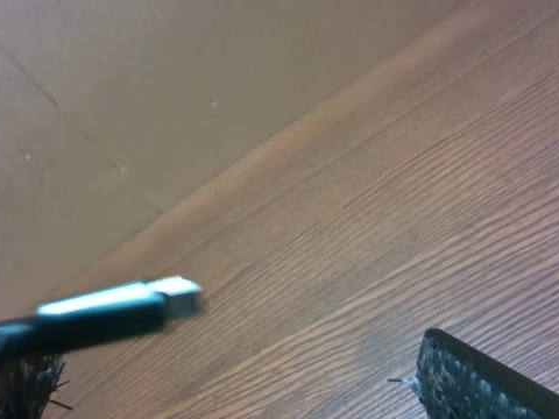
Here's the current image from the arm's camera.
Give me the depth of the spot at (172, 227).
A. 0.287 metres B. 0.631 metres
B
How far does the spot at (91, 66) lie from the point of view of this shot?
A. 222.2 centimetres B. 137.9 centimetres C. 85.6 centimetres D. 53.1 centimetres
D
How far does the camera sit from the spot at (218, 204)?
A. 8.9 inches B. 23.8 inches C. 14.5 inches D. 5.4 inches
B
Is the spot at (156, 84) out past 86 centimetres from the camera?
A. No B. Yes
A
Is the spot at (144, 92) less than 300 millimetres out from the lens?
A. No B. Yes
A
